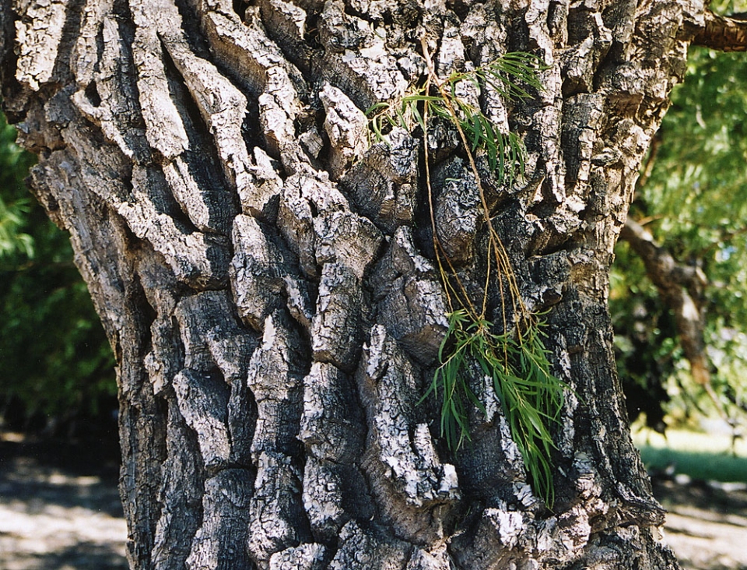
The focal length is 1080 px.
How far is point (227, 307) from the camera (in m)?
1.456
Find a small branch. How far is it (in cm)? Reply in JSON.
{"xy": [675, 293], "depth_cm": 295.5}
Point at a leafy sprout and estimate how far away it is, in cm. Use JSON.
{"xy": [469, 318], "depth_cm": 139.8}
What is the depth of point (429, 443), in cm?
135.0
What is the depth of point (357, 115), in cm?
145.0
